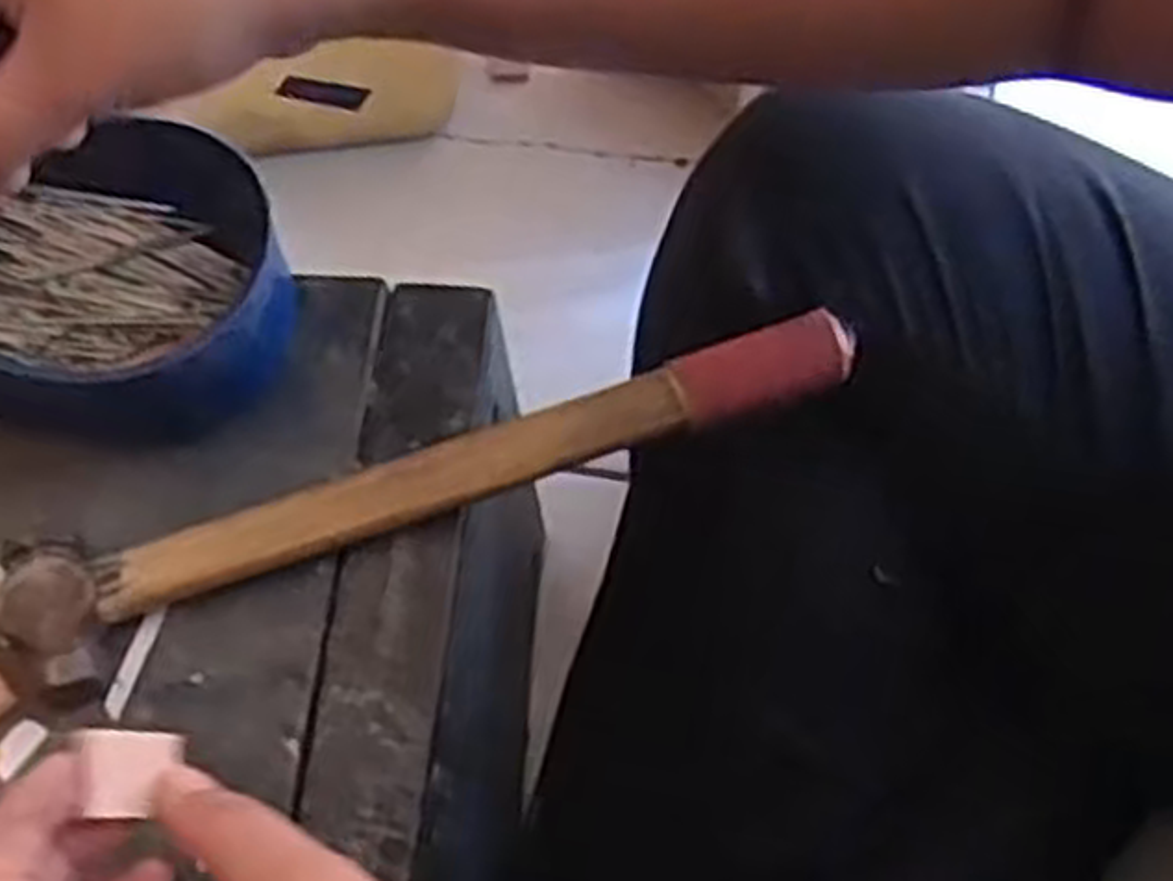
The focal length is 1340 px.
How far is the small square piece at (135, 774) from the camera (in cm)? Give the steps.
Endpoints: (71, 740), (185, 740)
Physical size ≈ 2.6 cm
Size in pixels = 185 - 71 = 114 px
Distance = focal length × physical size / size in pixels = 1340 × 2.6 / 114 = 30.6 cm
